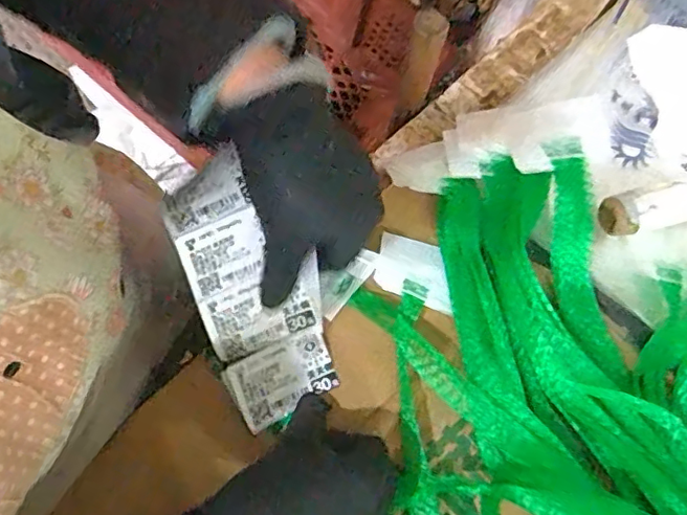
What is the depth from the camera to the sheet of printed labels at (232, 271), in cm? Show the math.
Edge pixels: (210, 160), (300, 400)
True span across the line of sight: about 14.3 cm
Span in pixels = sqrt((300 - 210)^2 + (400 - 160)^2) = 256 px
Focal length: about 590 px
Depth = focal length * true span / span in pixels = 590 * 14.3 / 256 = 33.0 cm
